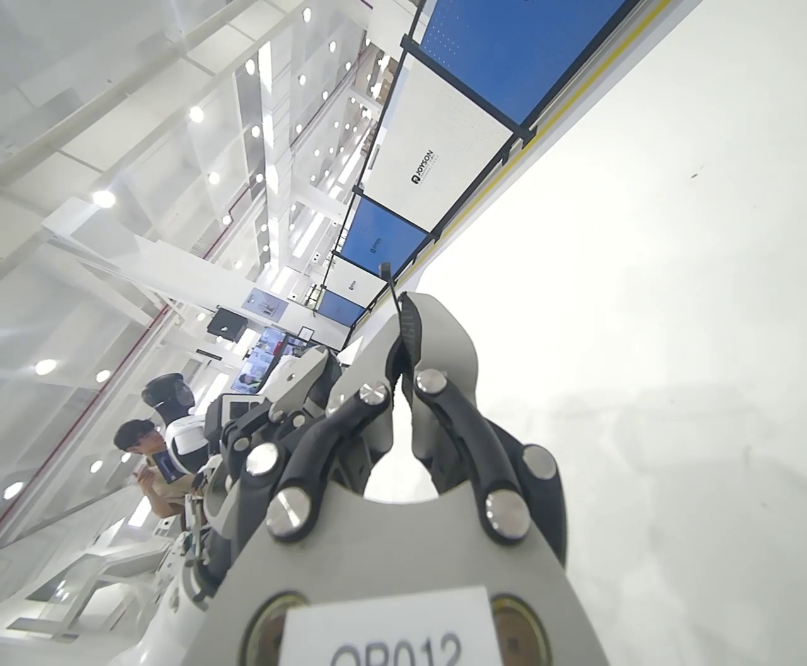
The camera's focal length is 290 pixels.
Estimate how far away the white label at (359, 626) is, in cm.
4.5
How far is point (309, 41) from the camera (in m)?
5.186
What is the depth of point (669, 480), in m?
0.136
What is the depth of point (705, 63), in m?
0.225
